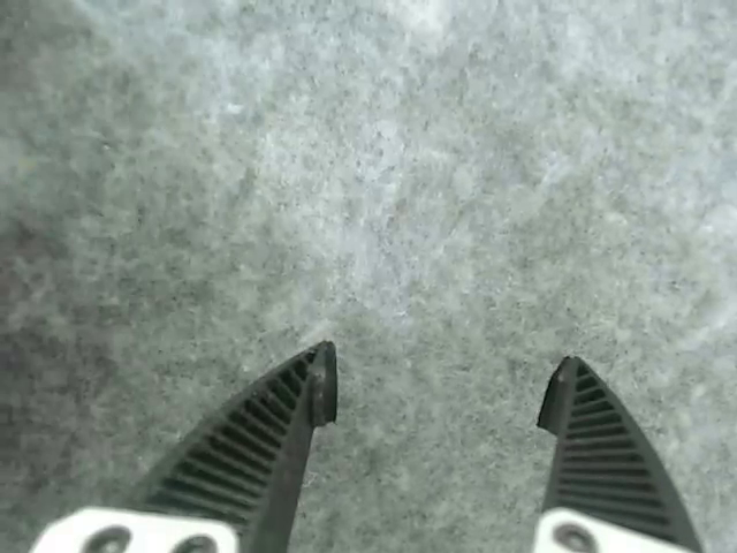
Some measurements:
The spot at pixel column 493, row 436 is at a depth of 14.3 centimeters.
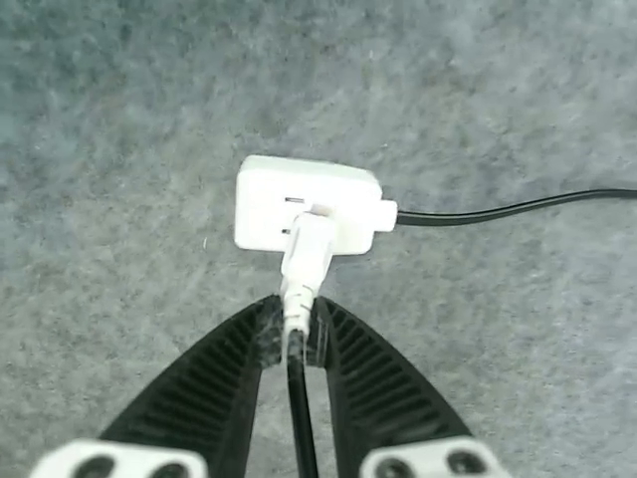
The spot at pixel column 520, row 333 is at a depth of 20.6 centimeters.
